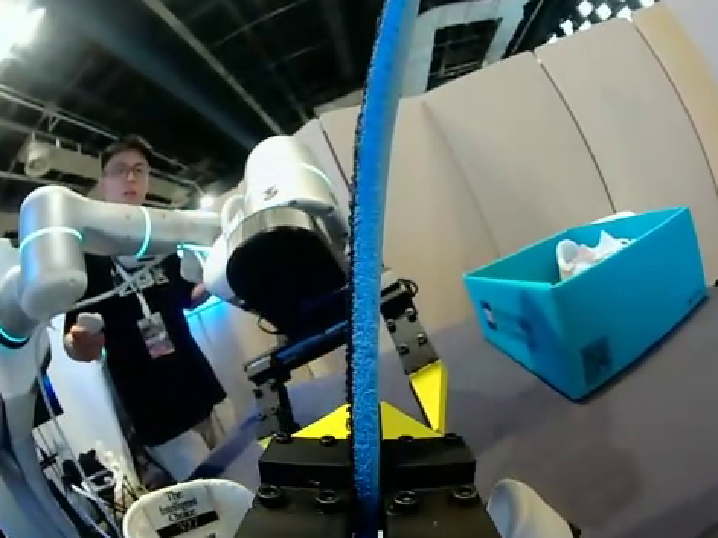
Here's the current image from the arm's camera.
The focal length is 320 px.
### What's the distance to pixel (529, 171) from the camera position?
A: 319 cm
B: 161 cm
B: 161 cm

### Quick one: depth of pixel (168, 63)?
A: 155 cm
B: 307 cm
C: 607 cm
D: 1203 cm
B: 307 cm

### How far off is the insole at (374, 217) from pixel (240, 140)?
A: 626 cm
B: 1243 cm
A: 626 cm

### Can you tell if the insole at (374, 217) is more than 2.9 cm away from the camera?
A: No
B: Yes
B: Yes

### Let me know the depth of pixel (519, 293).
A: 36 cm
B: 59 cm
A: 36 cm

### Estimate the true distance between pixel (529, 171) and pixel (519, 293).
A: 283 cm
B: 159 cm
B: 159 cm

